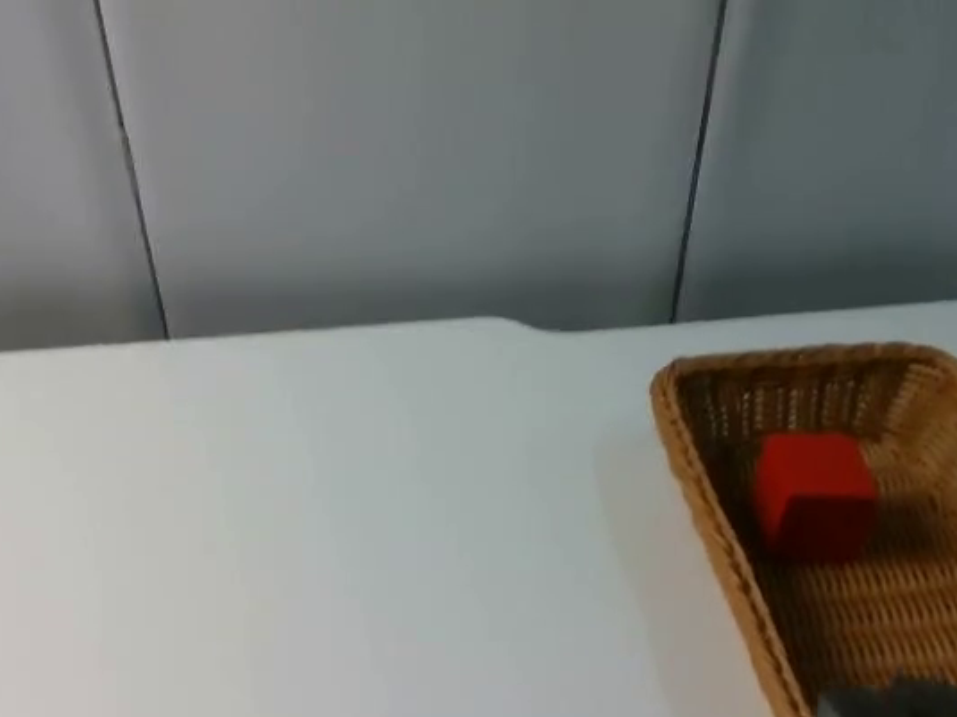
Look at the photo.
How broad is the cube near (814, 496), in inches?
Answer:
2.6 in
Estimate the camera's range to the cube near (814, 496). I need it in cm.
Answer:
58.4 cm
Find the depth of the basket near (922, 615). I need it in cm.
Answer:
59.1 cm
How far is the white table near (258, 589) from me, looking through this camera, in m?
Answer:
0.610 m
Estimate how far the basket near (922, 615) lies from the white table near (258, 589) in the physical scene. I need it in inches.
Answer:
14.2 in
